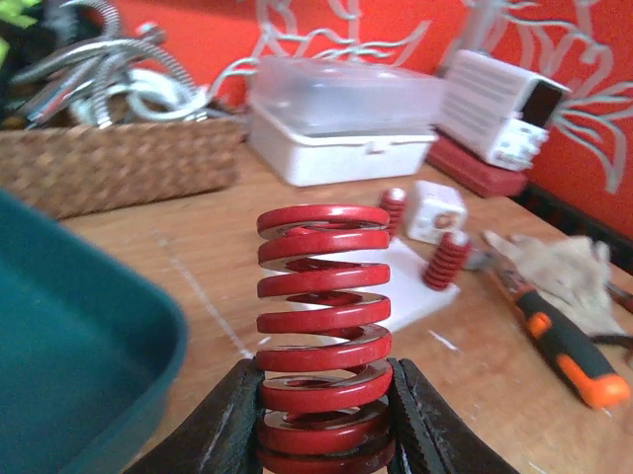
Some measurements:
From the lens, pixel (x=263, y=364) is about 8.3 centimeters away.
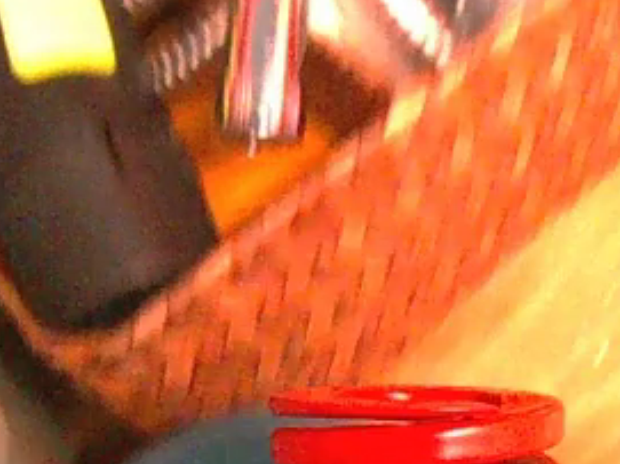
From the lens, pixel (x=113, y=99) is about 22.6 centimeters away.
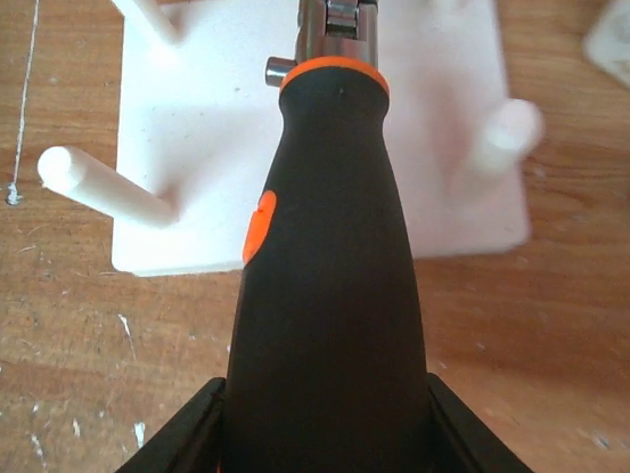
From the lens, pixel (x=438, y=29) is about 17.8 centimeters away.
